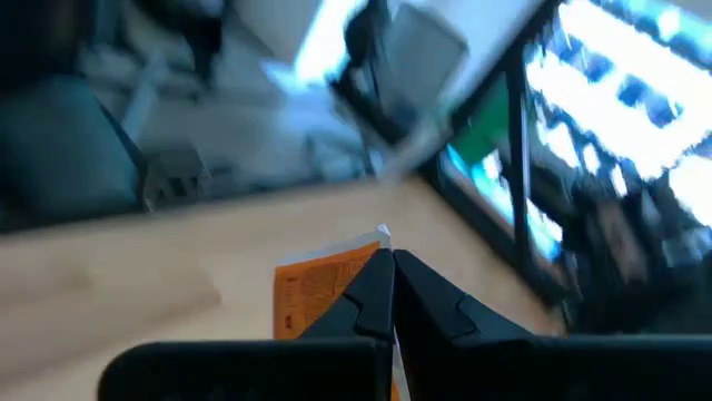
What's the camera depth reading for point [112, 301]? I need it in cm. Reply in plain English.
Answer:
About 23.1cm.
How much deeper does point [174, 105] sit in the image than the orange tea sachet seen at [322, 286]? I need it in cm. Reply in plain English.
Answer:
Point [174, 105] is 185.9cm farther back.
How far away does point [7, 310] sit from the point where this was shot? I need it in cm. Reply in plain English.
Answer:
Roughly 20.0cm.
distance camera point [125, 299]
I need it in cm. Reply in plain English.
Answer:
Estimated at 23.6cm.
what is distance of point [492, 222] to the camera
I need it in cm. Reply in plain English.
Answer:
That's 60.3cm.
